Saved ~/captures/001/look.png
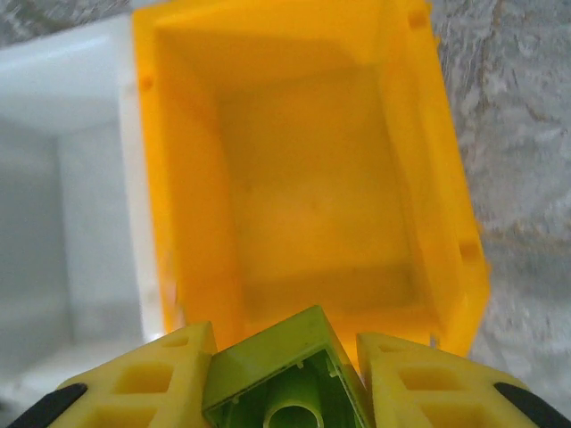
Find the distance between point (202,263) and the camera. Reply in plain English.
Approximately 0.160 m.
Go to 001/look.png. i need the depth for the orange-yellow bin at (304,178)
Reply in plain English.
Maybe 0.208 m.
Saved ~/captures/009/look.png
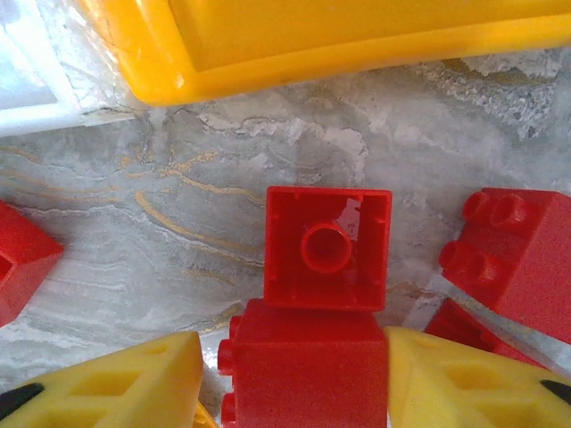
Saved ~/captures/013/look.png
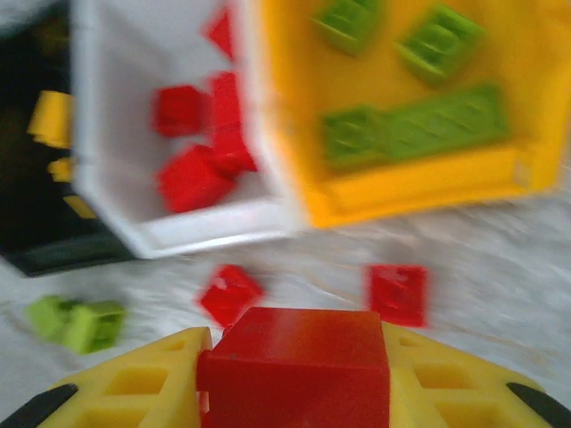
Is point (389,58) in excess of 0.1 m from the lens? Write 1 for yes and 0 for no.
1
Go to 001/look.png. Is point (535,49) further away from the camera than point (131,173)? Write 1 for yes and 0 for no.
1
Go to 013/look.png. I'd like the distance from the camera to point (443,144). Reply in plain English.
0.195 m from the camera.
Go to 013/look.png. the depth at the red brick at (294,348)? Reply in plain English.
It's 0.071 m away.
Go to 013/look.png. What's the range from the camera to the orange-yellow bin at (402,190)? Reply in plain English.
Depth: 0.175 m.
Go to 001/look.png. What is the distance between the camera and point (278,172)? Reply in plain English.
Roughly 0.211 m.
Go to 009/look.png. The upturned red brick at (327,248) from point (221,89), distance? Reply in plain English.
0.047 m or so.
